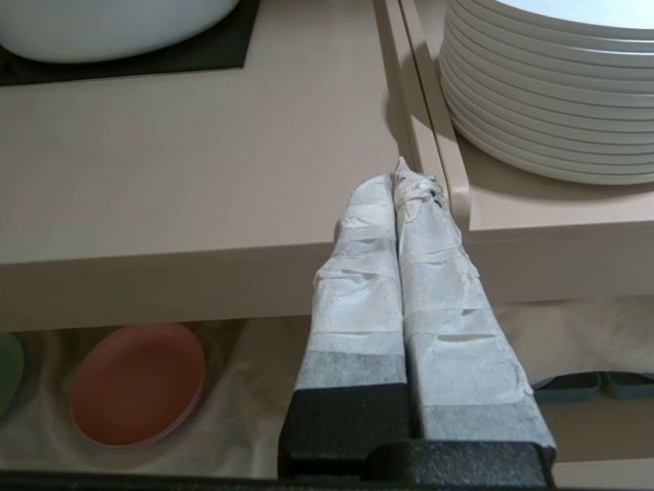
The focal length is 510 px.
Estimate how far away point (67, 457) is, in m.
0.65
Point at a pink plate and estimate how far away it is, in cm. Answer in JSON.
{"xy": [140, 379], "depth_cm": 72.1}
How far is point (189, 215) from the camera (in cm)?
37.2
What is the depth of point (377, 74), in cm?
50.2
